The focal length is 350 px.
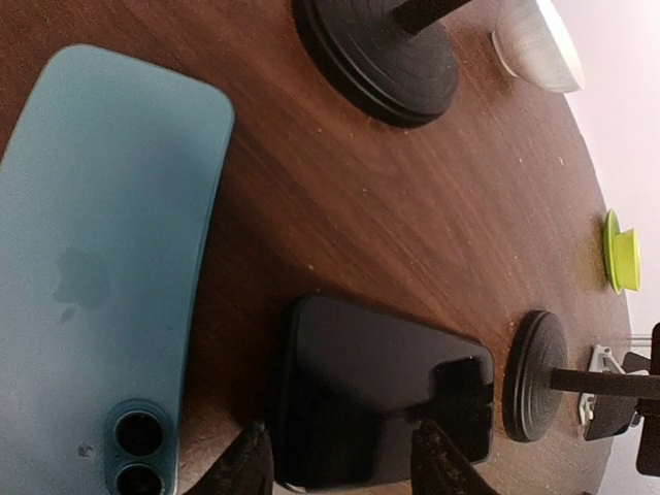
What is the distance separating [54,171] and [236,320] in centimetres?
7.7

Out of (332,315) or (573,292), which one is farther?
(573,292)

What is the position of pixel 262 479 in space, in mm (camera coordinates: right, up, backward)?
(-21, -61, -81)

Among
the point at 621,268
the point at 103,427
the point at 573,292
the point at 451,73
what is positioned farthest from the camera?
the point at 621,268

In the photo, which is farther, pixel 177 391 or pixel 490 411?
pixel 490 411

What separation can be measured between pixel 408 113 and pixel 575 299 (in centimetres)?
32.2

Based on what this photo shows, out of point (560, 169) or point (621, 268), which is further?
point (621, 268)

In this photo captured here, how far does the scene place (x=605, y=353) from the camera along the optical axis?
383mm

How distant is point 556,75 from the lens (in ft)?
0.766

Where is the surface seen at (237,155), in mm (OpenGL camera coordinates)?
(-37, 37, -119)

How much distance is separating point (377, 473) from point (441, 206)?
0.462 feet

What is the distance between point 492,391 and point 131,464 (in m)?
0.196

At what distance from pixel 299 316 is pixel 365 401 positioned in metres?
0.046

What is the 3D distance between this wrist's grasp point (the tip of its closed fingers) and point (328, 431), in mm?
30

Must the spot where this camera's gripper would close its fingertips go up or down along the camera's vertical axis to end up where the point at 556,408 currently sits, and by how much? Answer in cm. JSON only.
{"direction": "down", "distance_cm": 8.1}

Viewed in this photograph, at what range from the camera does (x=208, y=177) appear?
10.6 centimetres

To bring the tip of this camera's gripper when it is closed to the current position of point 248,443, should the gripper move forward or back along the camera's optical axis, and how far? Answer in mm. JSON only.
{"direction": "back", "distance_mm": 17}

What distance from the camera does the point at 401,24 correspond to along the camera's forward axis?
15.2cm

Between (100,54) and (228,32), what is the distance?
55 millimetres

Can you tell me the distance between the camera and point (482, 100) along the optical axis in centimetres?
23.6

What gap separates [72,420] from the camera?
0.072m

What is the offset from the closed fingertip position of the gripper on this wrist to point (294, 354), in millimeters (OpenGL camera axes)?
(-17, 19, -24)

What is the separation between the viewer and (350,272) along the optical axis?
0.145 m

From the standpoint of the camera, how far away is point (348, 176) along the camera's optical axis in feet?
0.488

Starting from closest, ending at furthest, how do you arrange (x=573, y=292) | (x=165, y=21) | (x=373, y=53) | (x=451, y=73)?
1. (x=165, y=21)
2. (x=373, y=53)
3. (x=451, y=73)
4. (x=573, y=292)

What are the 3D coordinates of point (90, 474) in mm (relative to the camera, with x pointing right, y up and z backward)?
(-75, -66, -72)

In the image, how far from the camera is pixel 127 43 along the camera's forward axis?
9.4 centimetres
